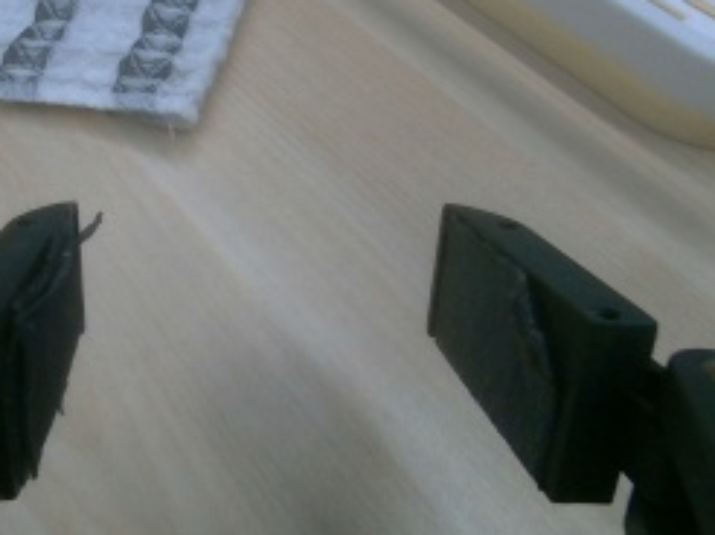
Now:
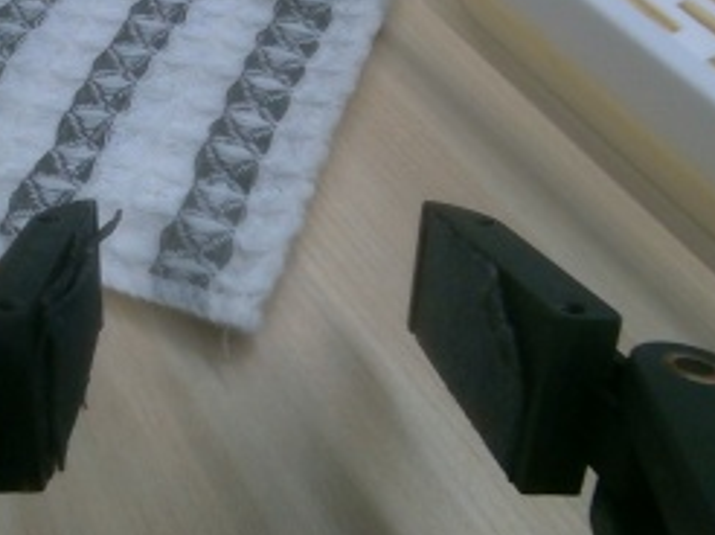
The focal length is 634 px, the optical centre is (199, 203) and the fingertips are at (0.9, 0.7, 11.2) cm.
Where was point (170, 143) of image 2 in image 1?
[121, 11]
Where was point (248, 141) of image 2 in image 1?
[181, 5]
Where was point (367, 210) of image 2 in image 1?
[275, 50]
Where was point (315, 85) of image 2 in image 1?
out of view
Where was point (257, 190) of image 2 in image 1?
[189, 36]
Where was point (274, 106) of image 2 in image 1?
out of view
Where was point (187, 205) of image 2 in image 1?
[136, 46]
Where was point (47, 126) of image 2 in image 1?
[27, 10]
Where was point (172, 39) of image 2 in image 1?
out of view
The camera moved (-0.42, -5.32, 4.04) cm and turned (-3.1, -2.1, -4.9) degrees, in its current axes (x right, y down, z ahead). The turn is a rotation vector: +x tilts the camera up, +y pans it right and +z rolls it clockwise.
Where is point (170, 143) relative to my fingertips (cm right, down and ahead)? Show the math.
In image 1: (121, 11)
Lens distortion: small
With the camera's turn undone = (121, 11) rotated by (3.1, 2.1, 4.9) degrees = (162, -31)
Disparity in y = -31 - 143 = -174 px
Pixels from centre = -31 - 203 = -234 px
Depth = (focal length * move down - pixels from centre * move ahead) / disparity = (634 * (-5.32) - (-234) * 4.04) / (-174) = (-3372.88 - (-945.36)) / (-174) = -2427.52 / (-174) = 14.0 cm
Right of the camera = (x - centre x) * depth / focal length = (170 - 199) * 14.0 / 634 = -0.6 cm
Down from the camera = (y - centre y) * depth / focal length = (143 - 203) * 14.0 / 634 = -1.3 cm
From the fingertips = (right, down, depth) - fingertips = (-0.6, -1.3, 14.0) - (0.9, 0.7, 11.2) = (-1.5, -2.0, 2.8) cm
Between the fingers? no
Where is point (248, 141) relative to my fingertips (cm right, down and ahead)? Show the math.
In image 1: (181, 5)
Lens distortion: small
With the camera's turn undone = (181, 5) rotated by (3.1, 2.1, 4.9) degrees = (223, -33)
Disparity in y = -33 - 141 = -174 px
Pixels from centre = -33 - 203 = -236 px
Depth = (focal length * move down - pixels from centre * move ahead) / disparity = (634 * (-5.32) - (-236) * 4.04) / (-174) = (-3372.88 - (-953.44)) / (-174) = -2419.44 / (-174) = 13.9 cm
Right of the camera = (x - centre x) * depth / focal length = (248 - 199) * 13.9 / 634 = 1.1 cm
Down from the camera = (y - centre y) * depth / focal length = (141 - 203) * 13.9 / 634 = -1.4 cm
From the fingertips = (right, down, depth) - fingertips = (1.1, -1.4, 13.9) - (0.9, 0.7, 11.2) = (0.2, -2.1, 2.7) cm
Between the fingers? no
